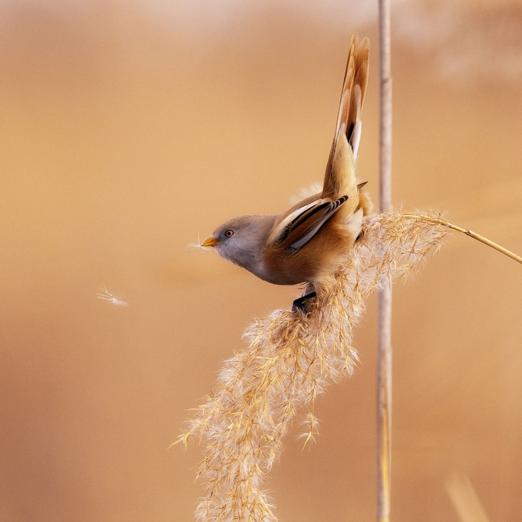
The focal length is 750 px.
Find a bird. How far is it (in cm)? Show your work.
Pixel: (314, 214)
Opposite edges: (271, 282), (368, 42)
Size in pixels = √((368 - 271)² + (282 - 42)²) = 259 px
True size ≈ 11.3 cm
Distance = focal length · true size / size in pixels = 750 · 11.3 / 259 = 32.7 cm
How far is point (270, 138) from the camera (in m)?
0.411
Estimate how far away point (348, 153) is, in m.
0.319
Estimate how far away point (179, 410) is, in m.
0.423
